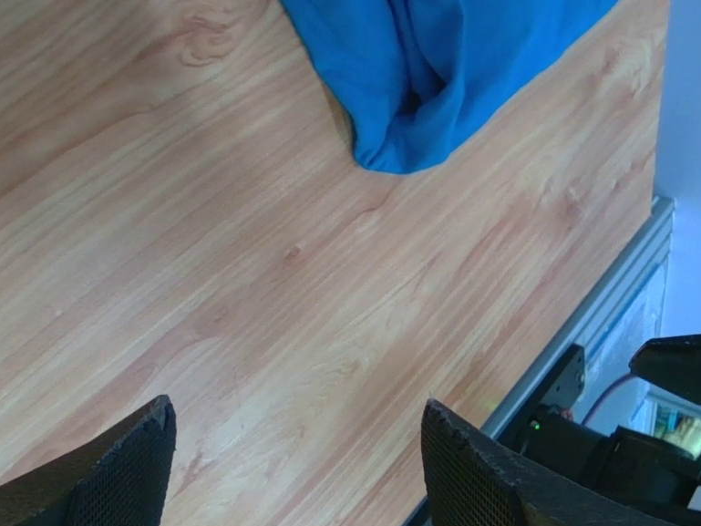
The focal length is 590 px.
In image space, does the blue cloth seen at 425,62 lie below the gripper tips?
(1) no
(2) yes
(1)
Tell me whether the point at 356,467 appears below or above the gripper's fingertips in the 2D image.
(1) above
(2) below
(2)
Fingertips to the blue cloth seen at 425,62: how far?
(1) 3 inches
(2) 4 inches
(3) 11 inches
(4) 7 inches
(4)
